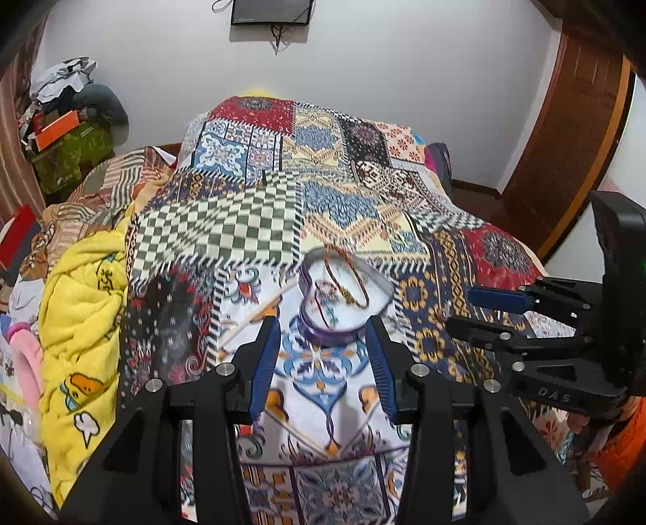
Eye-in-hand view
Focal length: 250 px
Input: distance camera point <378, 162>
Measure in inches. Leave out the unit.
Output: 25.4
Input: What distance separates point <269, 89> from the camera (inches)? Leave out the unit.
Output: 44.4
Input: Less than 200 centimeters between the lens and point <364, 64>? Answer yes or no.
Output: yes
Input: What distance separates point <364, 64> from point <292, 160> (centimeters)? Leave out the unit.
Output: 104.6
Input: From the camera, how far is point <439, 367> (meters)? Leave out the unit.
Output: 0.224
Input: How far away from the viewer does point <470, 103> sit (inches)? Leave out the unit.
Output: 49.4
